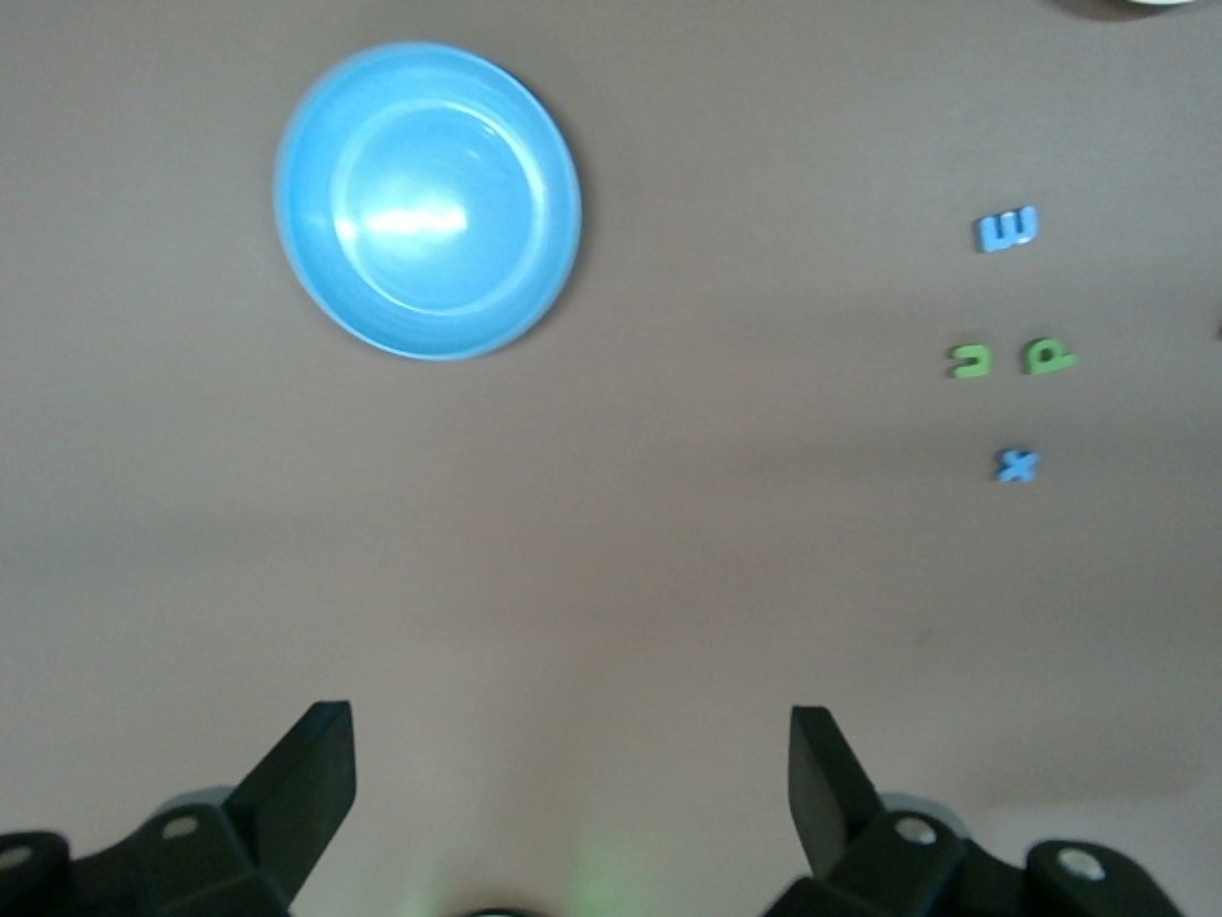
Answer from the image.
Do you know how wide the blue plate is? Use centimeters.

20.2 cm

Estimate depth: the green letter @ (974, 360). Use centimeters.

54.3 cm

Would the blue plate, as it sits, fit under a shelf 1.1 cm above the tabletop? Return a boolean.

False

